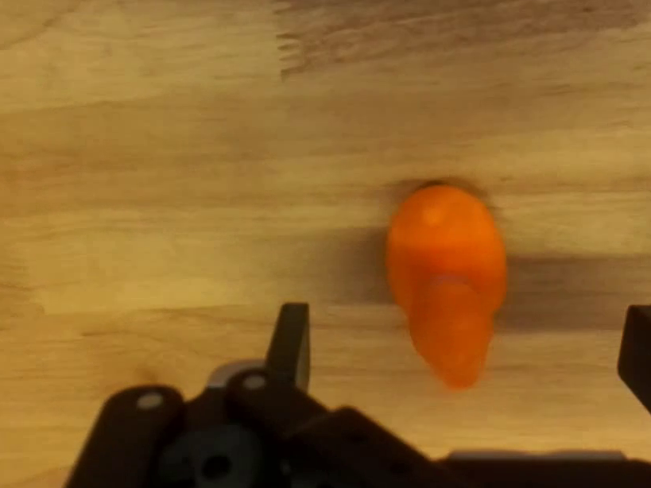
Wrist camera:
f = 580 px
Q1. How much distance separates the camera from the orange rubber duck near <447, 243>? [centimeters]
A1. 17

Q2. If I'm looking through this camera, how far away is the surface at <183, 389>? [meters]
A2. 0.24

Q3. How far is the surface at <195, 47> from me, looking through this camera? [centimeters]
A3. 18

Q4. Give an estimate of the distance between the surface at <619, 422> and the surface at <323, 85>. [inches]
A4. 6

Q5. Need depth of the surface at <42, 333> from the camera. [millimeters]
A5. 237

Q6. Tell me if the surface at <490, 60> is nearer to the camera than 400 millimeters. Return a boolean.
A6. True

